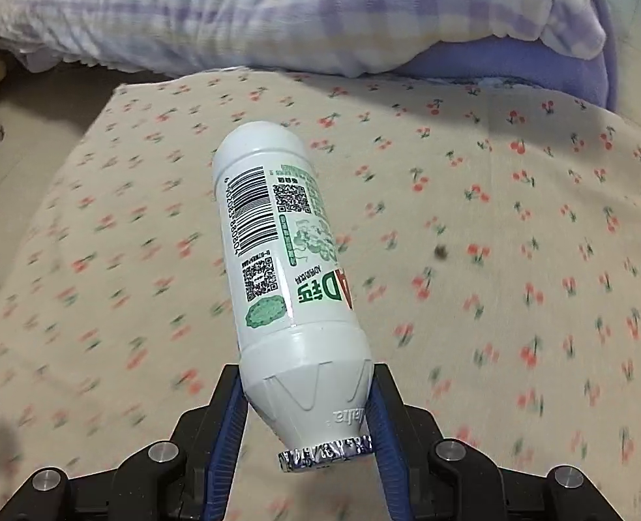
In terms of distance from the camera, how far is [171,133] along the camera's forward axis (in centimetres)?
32.1

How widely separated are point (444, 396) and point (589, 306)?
11.5cm

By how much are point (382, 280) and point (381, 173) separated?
0.271ft

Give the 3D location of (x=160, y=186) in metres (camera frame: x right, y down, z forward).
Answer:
(-0.123, -0.057, 0.289)

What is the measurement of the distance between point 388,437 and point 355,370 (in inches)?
0.83

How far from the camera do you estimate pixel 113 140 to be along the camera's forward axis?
1.126ft

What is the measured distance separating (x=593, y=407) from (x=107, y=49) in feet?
2.387

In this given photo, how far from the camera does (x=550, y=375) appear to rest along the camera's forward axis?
195 mm

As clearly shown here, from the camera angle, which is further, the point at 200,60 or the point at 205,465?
the point at 200,60

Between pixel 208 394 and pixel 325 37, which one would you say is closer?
pixel 208 394

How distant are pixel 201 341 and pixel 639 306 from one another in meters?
0.287

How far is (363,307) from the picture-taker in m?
0.226

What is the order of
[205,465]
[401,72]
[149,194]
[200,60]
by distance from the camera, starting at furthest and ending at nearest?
[200,60] → [401,72] → [149,194] → [205,465]

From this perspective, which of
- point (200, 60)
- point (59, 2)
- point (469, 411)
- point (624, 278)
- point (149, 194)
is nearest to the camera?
point (469, 411)

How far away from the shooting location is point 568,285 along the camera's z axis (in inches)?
8.70

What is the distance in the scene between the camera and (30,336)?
236mm

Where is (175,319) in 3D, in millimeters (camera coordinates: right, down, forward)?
(-88, 35, 232)

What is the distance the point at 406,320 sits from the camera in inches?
8.63

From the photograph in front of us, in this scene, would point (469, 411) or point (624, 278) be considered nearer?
point (469, 411)

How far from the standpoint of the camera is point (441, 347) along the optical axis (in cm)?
20.9

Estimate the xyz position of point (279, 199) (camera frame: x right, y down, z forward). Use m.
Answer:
(-0.012, -0.018, 0.119)

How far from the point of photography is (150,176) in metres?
0.297

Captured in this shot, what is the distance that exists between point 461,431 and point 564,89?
279 millimetres
